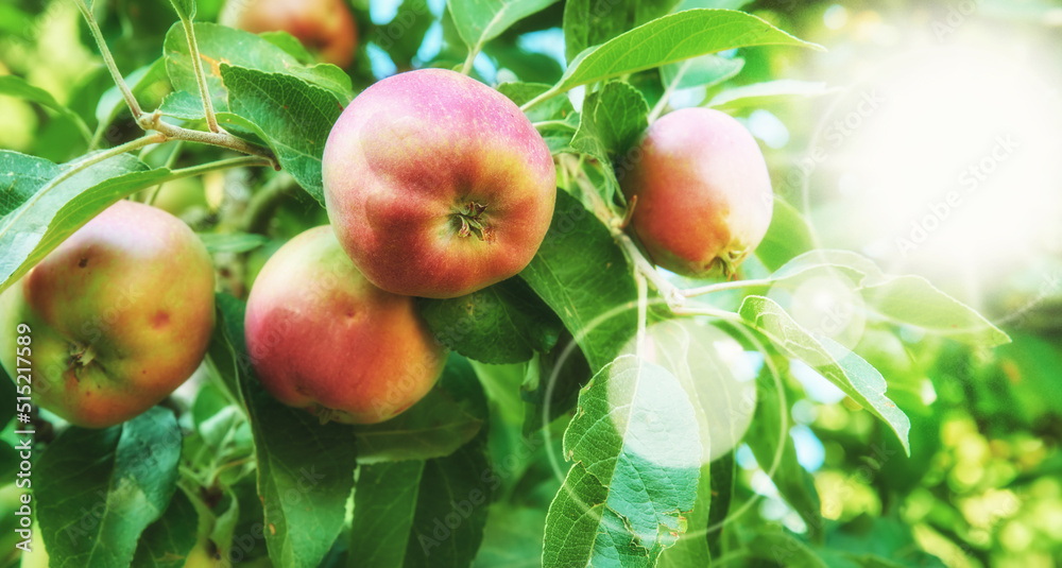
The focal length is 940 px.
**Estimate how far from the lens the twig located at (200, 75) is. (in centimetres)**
29.6

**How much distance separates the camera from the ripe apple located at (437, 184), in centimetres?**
27.6

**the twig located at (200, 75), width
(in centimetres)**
0.3

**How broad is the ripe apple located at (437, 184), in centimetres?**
7.1

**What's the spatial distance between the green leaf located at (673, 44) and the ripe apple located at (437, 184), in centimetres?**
9.5

